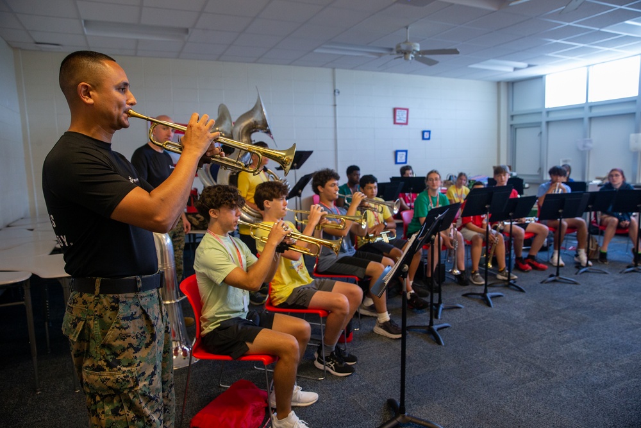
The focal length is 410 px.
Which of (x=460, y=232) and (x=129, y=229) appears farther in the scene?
(x=460, y=232)

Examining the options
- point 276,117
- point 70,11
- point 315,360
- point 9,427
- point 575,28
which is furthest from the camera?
point 276,117

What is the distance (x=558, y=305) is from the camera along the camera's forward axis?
402 centimetres

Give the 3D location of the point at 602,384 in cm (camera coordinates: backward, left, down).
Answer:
(-263, -181, 109)

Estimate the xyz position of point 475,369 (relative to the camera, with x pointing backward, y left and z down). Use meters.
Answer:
(-2.85, -1.08, 1.09)

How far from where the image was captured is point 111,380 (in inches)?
52.8

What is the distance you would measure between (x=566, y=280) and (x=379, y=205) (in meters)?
2.42

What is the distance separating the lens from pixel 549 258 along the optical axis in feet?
18.7

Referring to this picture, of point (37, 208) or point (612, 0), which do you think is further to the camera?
point (37, 208)

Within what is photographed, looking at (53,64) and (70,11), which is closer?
(70,11)

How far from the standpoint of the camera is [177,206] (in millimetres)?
1257

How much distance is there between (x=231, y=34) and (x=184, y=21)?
2.39ft

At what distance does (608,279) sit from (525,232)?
1.04 metres

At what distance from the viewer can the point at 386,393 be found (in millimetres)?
2594

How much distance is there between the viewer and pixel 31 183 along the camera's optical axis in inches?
236

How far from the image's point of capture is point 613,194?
17.0 ft

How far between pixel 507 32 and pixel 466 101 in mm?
3716

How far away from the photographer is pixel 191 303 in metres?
2.25

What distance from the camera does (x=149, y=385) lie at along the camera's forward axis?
4.61 feet

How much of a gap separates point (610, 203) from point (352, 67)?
471 centimetres

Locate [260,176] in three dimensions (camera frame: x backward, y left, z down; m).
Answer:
(-4.26, 0.62, -0.39)

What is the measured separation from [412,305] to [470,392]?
4.72ft

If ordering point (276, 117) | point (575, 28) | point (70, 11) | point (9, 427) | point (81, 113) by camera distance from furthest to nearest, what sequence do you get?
point (276, 117)
point (575, 28)
point (70, 11)
point (9, 427)
point (81, 113)
